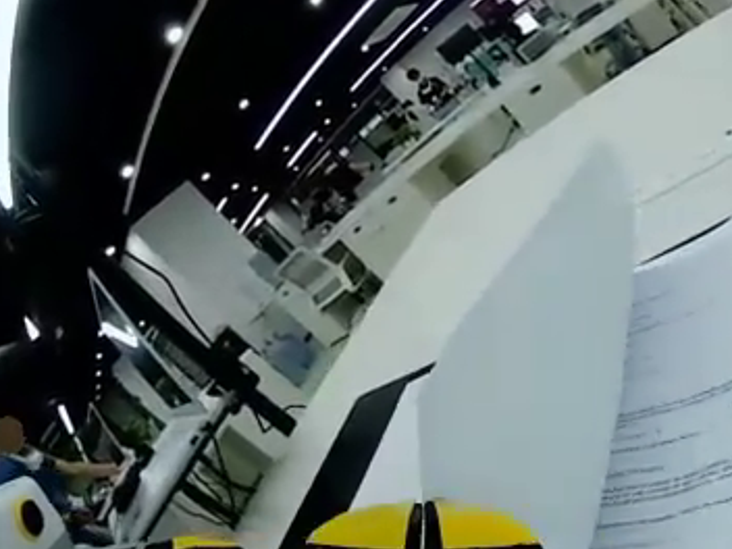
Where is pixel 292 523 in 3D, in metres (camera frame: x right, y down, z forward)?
(-0.086, 0.264, 0.416)

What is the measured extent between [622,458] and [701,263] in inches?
5.65

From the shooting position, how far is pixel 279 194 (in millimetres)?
5822

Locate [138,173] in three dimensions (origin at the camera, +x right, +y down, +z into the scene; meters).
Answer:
(-2.239, -1.016, 3.832)

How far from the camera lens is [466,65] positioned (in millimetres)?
5306

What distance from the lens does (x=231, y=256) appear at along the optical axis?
15.441 ft

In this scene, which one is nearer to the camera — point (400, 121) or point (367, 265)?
point (367, 265)

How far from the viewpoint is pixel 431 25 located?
5678mm

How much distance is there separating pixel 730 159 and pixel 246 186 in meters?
5.886

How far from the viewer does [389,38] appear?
18.863 ft

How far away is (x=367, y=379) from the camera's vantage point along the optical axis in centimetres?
57.3

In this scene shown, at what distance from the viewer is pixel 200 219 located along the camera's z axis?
4.810 meters

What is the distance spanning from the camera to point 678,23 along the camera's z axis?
3178 millimetres

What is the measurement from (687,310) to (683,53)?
671 millimetres

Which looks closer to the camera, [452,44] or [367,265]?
[367,265]

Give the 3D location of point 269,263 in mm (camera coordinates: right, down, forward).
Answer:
(-899, -114, 4028)

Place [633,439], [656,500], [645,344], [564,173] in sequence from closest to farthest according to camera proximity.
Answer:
1. [656,500]
2. [633,439]
3. [645,344]
4. [564,173]

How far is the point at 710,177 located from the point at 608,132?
1.040 feet

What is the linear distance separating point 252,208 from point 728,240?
5.839 metres

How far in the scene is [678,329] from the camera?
0.669ft

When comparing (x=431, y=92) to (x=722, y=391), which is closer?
(x=722, y=391)

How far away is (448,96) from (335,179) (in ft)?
6.232

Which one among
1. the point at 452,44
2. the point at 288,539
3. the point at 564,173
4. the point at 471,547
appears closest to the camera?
the point at 471,547
